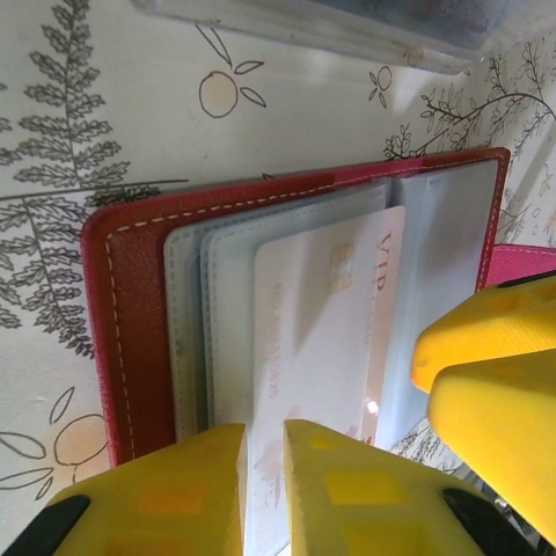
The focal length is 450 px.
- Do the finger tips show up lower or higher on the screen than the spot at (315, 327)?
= lower
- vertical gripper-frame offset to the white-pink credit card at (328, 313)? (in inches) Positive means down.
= -0.6
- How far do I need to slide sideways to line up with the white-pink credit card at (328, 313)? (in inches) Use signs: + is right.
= 0.6
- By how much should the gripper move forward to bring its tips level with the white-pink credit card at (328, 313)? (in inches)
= 1.1
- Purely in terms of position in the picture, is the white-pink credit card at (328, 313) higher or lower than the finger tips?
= higher
